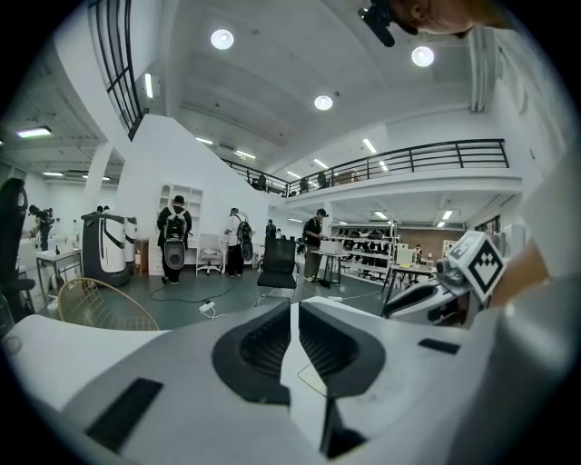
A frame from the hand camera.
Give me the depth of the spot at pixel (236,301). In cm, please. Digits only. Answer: 181.9
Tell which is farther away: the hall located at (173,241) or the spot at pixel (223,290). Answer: spot at pixel (223,290)
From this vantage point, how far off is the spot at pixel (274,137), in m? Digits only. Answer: 5.759
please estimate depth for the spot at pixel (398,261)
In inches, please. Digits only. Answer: 71.5
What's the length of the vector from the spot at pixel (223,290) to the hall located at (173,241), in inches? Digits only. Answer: 45.1
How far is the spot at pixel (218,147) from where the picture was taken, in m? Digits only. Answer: 6.038
